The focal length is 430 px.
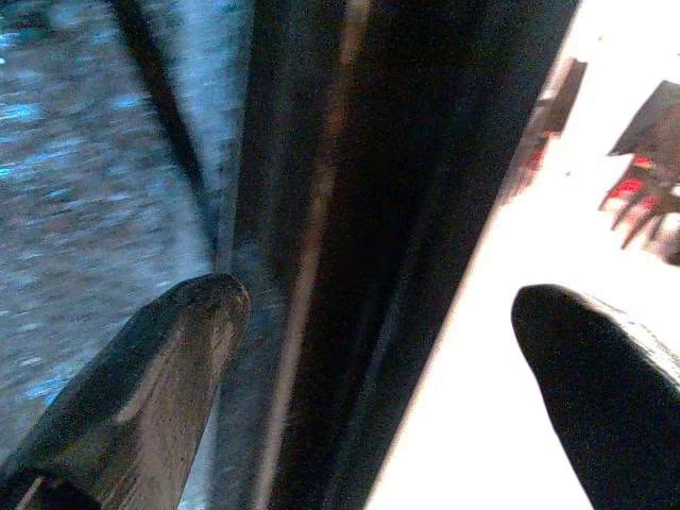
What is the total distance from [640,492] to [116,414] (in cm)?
7.7

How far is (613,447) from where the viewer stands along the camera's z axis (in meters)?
0.069

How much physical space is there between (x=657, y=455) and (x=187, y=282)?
3.31 inches

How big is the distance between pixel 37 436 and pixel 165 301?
0.089 ft

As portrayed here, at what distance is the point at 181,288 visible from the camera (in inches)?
3.22

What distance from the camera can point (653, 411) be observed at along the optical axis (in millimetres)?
62

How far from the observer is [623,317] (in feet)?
0.241

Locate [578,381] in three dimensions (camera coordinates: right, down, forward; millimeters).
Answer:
(43, 24, 78)

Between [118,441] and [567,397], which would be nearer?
[118,441]

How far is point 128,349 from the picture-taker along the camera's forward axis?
64 mm

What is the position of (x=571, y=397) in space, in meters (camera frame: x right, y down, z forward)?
(0.043, 0.027, 0.080)

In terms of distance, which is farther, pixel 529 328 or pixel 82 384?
pixel 529 328

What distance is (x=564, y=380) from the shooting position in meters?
0.082

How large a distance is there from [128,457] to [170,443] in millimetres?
11

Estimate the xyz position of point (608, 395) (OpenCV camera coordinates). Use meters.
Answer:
(0.043, 0.024, 0.069)

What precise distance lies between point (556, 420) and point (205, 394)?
0.069 metres

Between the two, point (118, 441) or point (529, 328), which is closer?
point (118, 441)

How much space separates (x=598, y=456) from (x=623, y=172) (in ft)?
0.280

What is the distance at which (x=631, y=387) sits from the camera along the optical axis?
0.064 meters

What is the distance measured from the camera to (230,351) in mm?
94

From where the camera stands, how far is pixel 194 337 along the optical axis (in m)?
0.073
